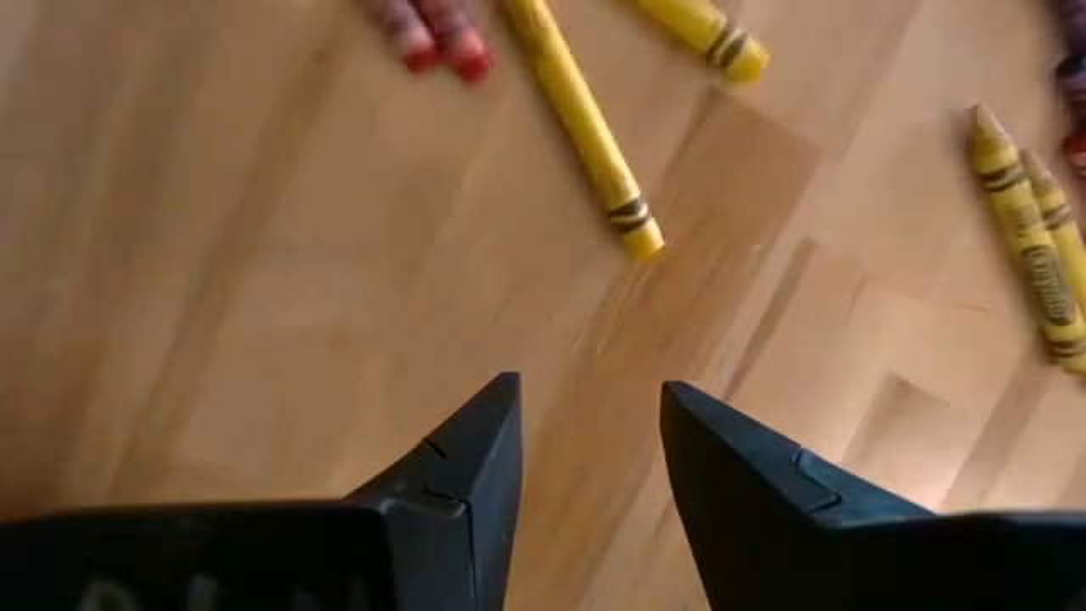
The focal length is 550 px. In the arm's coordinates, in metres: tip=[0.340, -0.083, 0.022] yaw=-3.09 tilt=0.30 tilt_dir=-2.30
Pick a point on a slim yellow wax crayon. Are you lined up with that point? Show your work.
Slim yellow wax crayon: pixel (581, 123)
Where the gripper would land: (567, 361)
Offset right in the picture ≈ 0.001 m
Offset up in the picture ≈ 0.057 m
Picture right, in the arm's axes = (cos(yaw), sin(yaw)) = (cos(-3.09), sin(-3.09)) = (-0.999, -0.052)
Picture up, in the arm's axes = (-sin(yaw), cos(yaw)) = (0.052, -0.999)
Move = offset right * picture right + offset up * picture up = 0.001 * (-0.999, -0.052) + 0.057 * (0.052, -0.999) = (0.002, -0.057) m
New position = tip + move = (0.340, -0.083) + (0.002, -0.057) = (0.342, -0.140) m
Distance to move = sqrt(0.002^2 + (-0.057)^2) = 0.057 m
Lined up (within 0.02 m)? 0.057 >= 0.02, so no
